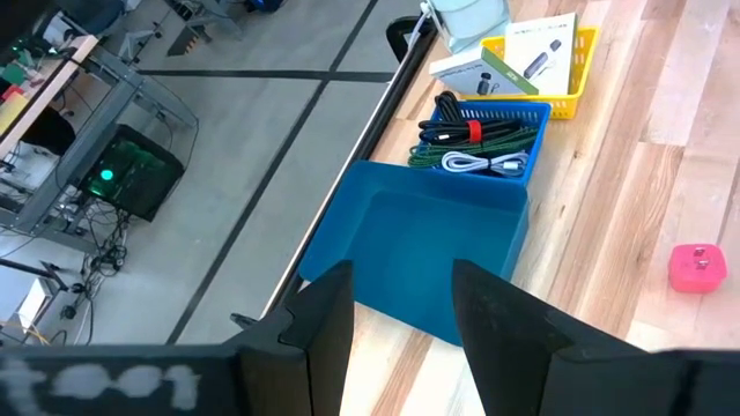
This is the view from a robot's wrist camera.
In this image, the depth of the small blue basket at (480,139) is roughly 0.48 m.
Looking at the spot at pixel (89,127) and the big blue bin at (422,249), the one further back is the spot at pixel (89,127).
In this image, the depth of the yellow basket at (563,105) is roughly 0.47 m.
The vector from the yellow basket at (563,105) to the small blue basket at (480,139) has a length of 0.11 m.
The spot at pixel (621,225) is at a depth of 0.40 m.
